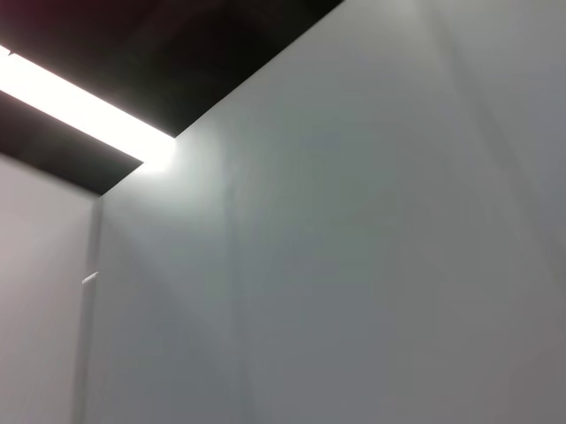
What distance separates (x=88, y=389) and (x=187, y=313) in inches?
9.71

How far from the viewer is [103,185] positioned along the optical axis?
2.944 m

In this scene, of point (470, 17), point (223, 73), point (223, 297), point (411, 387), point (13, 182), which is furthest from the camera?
point (223, 73)

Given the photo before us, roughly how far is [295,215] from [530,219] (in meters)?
0.300

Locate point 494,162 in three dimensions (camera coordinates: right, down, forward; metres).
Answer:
(0.202, -0.049, 0.529)

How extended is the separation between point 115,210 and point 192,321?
0.389 metres

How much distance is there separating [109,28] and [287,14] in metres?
0.717

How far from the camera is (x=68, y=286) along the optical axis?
3.313 ft

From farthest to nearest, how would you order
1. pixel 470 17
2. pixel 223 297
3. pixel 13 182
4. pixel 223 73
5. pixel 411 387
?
pixel 223 73 → pixel 13 182 → pixel 223 297 → pixel 470 17 → pixel 411 387

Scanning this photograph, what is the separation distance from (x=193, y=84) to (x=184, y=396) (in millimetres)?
1881

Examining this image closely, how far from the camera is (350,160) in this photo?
663 millimetres

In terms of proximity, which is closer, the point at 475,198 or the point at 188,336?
the point at 475,198

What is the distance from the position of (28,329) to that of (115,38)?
1574mm

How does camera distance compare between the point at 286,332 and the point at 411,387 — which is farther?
the point at 286,332

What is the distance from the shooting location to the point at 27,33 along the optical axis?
2124mm

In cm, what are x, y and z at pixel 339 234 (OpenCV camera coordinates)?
(6.0, 2.5, 63.9)

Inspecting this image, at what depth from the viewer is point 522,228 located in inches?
19.27

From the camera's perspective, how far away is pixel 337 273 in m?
0.620

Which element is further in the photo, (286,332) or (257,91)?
(257,91)

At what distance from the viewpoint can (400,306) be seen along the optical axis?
0.551 meters

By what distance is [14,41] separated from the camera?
2146mm

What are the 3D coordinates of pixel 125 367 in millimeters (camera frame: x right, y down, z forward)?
(-256, 240, 843)

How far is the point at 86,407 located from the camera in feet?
2.846
